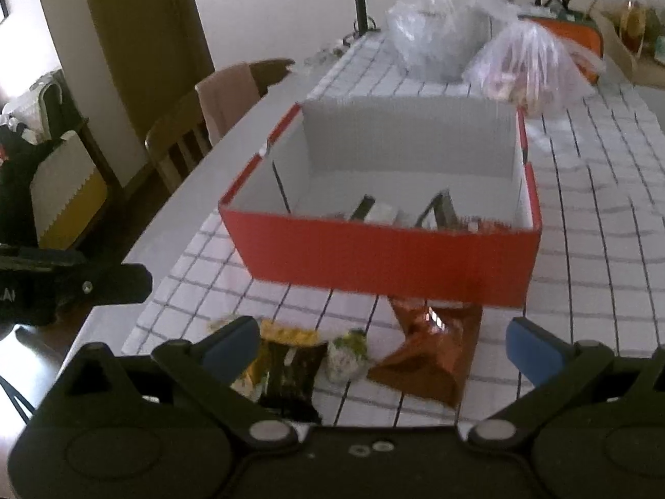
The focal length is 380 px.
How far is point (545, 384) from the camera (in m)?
0.069
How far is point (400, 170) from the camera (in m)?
0.508
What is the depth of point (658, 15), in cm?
71.8
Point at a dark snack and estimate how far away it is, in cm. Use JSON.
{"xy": [431, 367], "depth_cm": 27.0}
